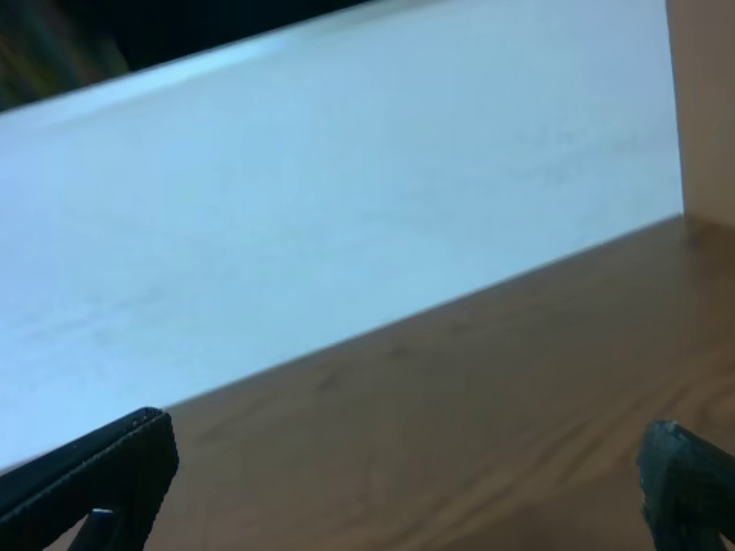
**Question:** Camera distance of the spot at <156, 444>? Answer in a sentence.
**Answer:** Seen from the camera, the spot at <156, 444> lies at a depth of 10 cm.

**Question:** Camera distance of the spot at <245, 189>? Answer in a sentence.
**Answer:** Seen from the camera, the spot at <245, 189> lies at a depth of 58 cm.

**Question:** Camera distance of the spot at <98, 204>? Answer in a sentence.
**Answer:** Seen from the camera, the spot at <98, 204> lies at a depth of 56 cm.

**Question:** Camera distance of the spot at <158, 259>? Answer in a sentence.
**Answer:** Seen from the camera, the spot at <158, 259> lies at a depth of 59 cm.

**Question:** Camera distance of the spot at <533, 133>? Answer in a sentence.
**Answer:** Seen from the camera, the spot at <533, 133> lies at a depth of 63 cm.

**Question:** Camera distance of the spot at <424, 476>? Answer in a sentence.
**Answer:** Seen from the camera, the spot at <424, 476> lies at a depth of 39 cm.

